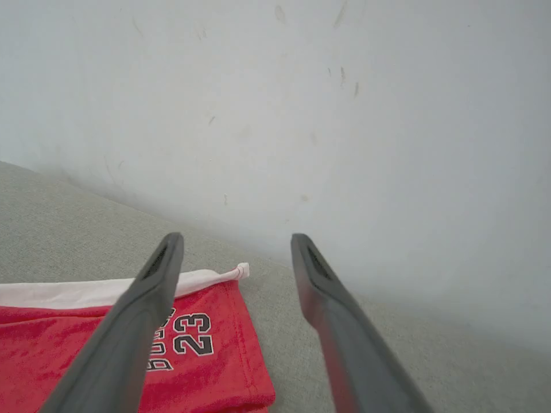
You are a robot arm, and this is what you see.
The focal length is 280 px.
Input: please estimate depth for the spot at column 52, row 88
A rough figure will do.
Output: approximately 47 cm
Input: Distance of the spot at column 482, row 15 from the lens? A rough figure will do.
Output: approximately 27 cm
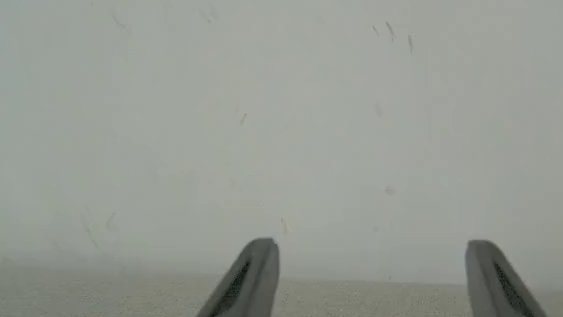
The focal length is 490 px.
Input: please estimate depth for the spot at column 270, row 165
A rough figure will do.
Output: approximately 55 cm
Input: Distance of the spot at column 445, row 68 from the lens? A rough figure will do.
Output: approximately 45 cm
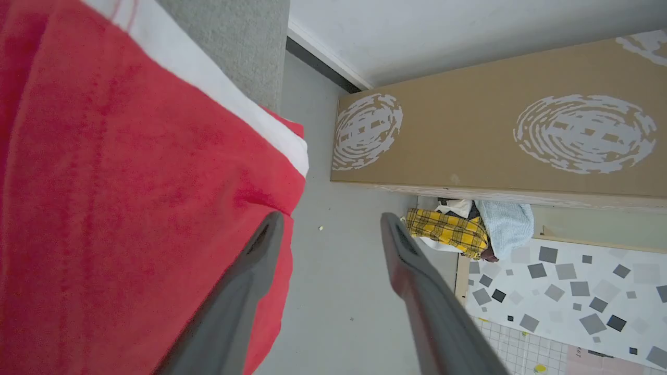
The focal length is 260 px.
Input: please estimate depth for the spot at column 358, row 150
A rough figure will do.
Output: approximately 68 cm
Input: Distance of the spot at column 384, row 182 from the lens? A rough figure will do.
Output: approximately 63 cm
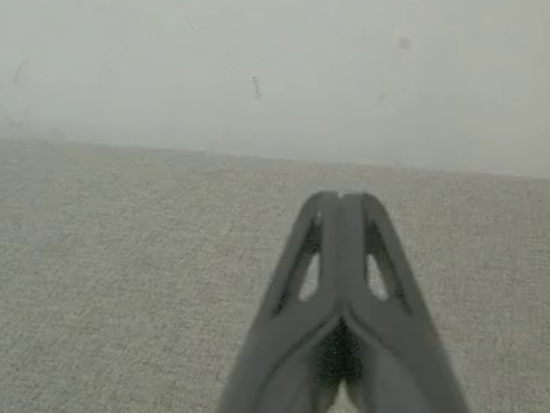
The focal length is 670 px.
Input: please estimate depth for the spot at column 447, row 66
A rough figure will do.
Output: approximately 50 cm
Input: Distance of the spot at column 203, row 353 from the lens? A rough figure will do.
Output: approximately 29 cm
